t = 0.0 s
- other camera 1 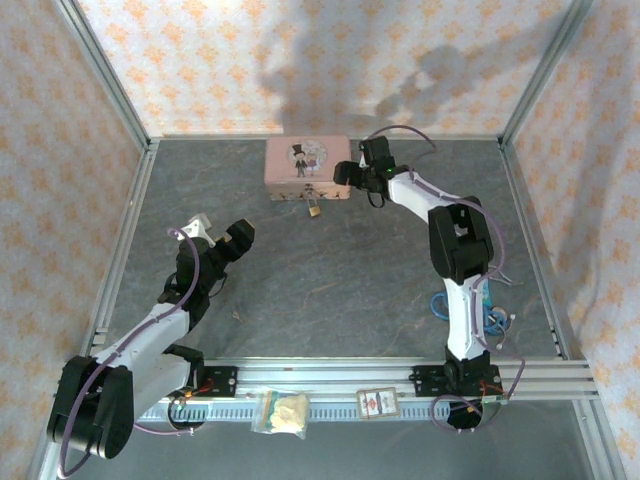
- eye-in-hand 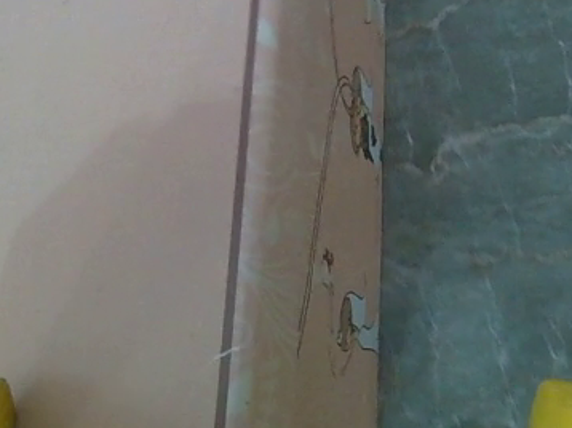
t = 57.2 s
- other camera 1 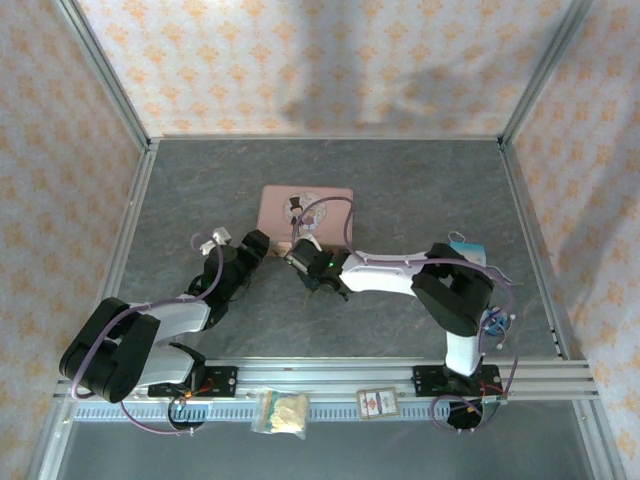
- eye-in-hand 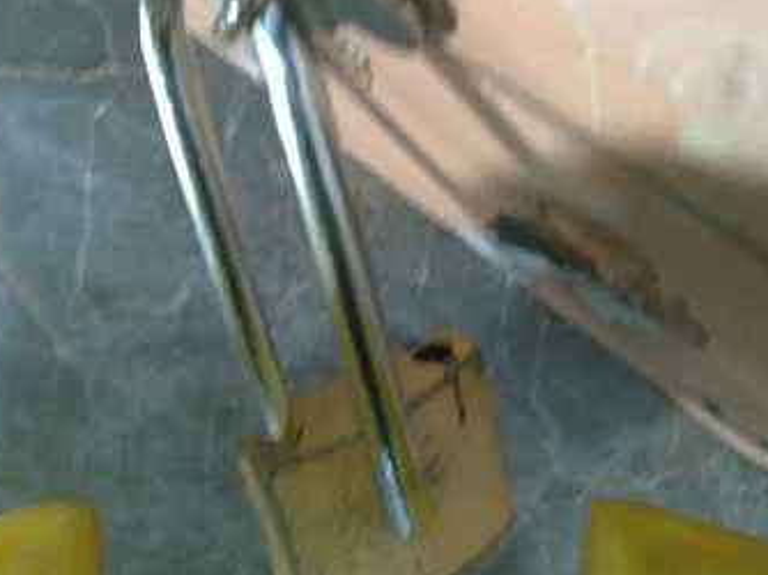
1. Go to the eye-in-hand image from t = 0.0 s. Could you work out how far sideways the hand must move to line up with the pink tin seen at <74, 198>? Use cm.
About 3.2 cm left.
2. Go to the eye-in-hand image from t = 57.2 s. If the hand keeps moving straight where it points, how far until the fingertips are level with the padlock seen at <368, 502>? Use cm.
Approx. 0.6 cm.
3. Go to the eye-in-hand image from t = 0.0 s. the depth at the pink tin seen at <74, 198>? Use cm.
About 10.0 cm.
